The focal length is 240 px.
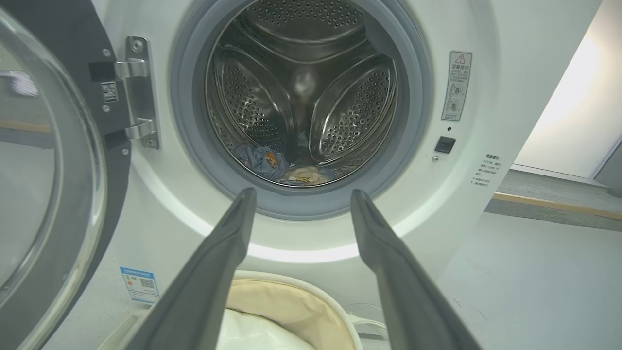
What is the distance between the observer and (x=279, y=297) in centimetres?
42.8

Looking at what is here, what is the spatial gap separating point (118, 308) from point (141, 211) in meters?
0.347

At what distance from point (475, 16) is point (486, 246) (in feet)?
3.098

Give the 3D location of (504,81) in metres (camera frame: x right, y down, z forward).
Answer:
(0.222, -0.099, 0.263)

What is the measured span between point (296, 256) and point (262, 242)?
6.5 cm

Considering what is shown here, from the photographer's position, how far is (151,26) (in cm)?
25.6

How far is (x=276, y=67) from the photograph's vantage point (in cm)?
60.6

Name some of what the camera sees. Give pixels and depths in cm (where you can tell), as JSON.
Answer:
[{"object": "clothes", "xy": [282, 167]}, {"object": "steel drum", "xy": [306, 87], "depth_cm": 63.0}]

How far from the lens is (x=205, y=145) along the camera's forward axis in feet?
1.116

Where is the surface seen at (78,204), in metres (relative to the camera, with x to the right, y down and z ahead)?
(-0.192, 0.030, 0.193)

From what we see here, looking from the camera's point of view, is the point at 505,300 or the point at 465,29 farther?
the point at 505,300

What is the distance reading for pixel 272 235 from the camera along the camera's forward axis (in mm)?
416

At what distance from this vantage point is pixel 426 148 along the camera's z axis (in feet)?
1.065

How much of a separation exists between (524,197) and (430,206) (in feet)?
3.682

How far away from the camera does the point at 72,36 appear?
192mm

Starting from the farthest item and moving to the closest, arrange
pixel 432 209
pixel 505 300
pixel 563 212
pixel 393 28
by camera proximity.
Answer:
1. pixel 563 212
2. pixel 505 300
3. pixel 432 209
4. pixel 393 28

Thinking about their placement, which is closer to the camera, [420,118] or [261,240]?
[420,118]

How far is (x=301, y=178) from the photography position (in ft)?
1.585
